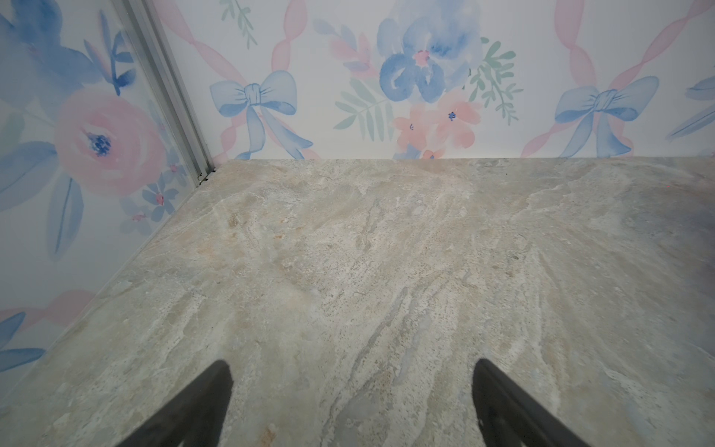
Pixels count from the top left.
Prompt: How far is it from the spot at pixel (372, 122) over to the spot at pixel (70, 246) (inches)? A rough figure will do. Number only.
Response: 16

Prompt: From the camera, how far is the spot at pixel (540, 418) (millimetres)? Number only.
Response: 65

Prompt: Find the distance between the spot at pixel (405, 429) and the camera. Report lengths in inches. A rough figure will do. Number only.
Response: 6

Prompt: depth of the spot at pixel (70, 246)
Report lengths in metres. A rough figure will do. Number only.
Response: 0.27

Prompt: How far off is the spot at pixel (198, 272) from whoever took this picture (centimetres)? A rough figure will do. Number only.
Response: 26

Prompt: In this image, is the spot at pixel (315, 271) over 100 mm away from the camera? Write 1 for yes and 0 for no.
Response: 1

